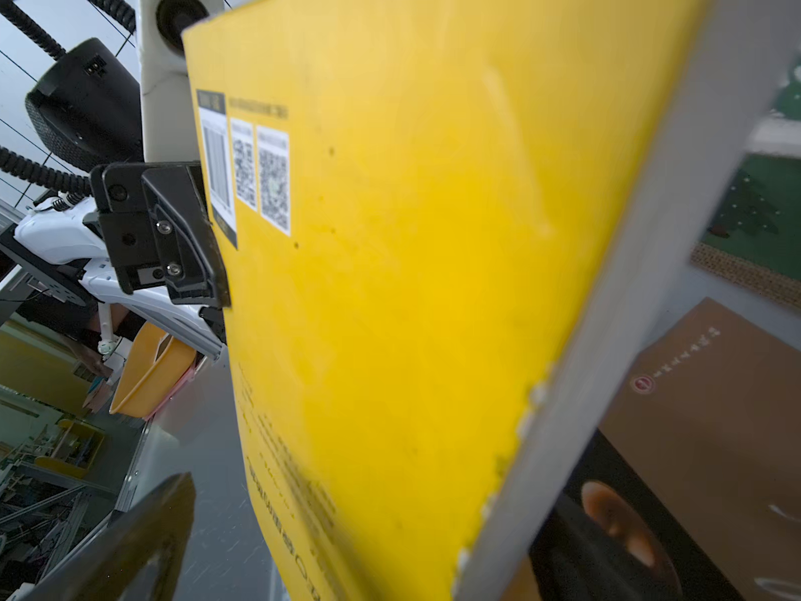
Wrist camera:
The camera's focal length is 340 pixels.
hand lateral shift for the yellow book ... Right 1.2 centimetres
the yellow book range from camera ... 3.8 centimetres
